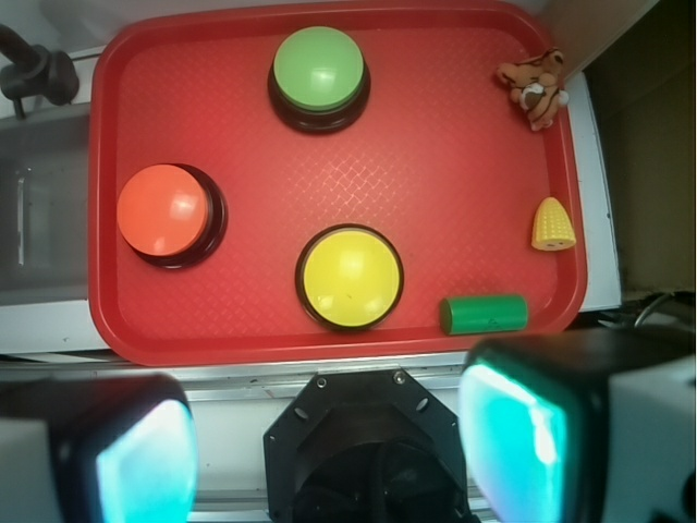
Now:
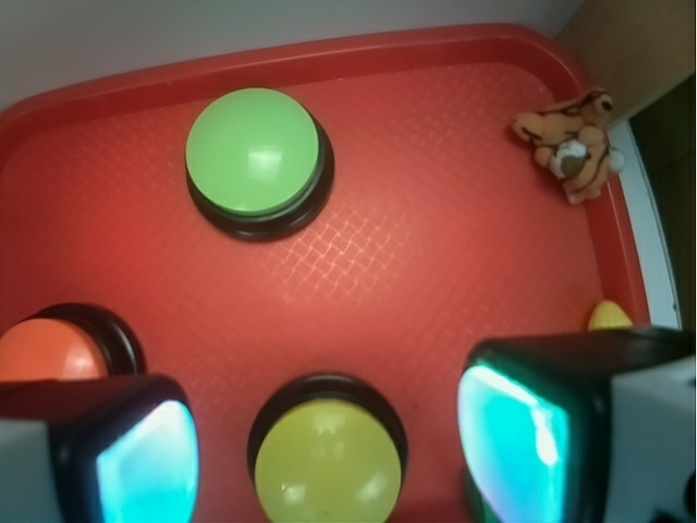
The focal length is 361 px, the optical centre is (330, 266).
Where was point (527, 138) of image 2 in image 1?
[506, 82]
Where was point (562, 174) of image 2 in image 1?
[526, 107]
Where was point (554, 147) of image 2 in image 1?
[523, 88]
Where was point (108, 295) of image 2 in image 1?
[204, 163]
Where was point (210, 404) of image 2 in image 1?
[271, 240]
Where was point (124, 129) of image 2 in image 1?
[221, 49]
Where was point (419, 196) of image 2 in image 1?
[427, 115]
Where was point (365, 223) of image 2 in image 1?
[387, 130]
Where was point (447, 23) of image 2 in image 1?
out of view
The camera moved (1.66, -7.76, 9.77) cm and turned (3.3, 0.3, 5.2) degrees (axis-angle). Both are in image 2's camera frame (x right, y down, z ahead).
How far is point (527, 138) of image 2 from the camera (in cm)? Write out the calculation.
In image 1: (506, 82)
Lens distortion: too large to triangulate
Depth ≈ 20.9 cm
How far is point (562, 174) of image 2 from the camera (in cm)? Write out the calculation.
In image 1: (526, 107)
Lens distortion: too large to triangulate
Depth ≈ 19.5 cm
